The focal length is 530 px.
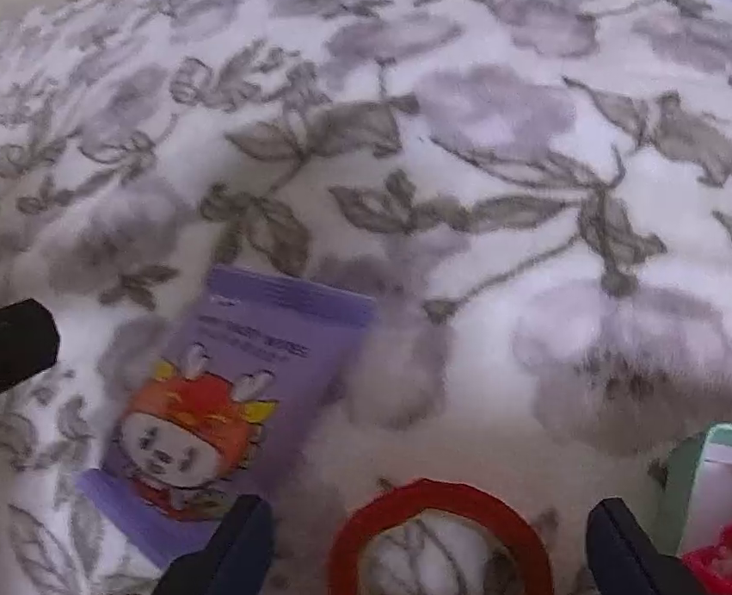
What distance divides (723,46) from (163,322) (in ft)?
0.956

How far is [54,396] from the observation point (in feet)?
0.625

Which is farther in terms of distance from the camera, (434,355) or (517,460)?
(434,355)

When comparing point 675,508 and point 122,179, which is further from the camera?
point 122,179

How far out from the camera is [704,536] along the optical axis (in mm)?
114

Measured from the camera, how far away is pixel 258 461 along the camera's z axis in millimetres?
137

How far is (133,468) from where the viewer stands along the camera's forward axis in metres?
0.132

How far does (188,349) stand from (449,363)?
3.18 inches

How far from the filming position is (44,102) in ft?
1.041

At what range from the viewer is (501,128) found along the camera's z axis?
193 millimetres

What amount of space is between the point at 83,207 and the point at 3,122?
0.191 meters

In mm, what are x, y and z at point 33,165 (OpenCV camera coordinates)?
(-209, -88, 278)

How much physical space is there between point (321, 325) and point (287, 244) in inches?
1.70

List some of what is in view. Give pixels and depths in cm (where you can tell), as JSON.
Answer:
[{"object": "purple wipes packet", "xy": [231, 410], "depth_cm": 14.3}, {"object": "red fabric ring", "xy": [439, 586]}, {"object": "floral blanket", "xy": [502, 169], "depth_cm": 18.8}]

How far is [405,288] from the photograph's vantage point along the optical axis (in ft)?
0.572

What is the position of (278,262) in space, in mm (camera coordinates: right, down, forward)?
(-32, -13, 192)

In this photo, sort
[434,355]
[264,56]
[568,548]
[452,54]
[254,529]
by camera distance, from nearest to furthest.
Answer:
[254,529], [568,548], [434,355], [452,54], [264,56]

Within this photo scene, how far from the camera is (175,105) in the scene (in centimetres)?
25.9
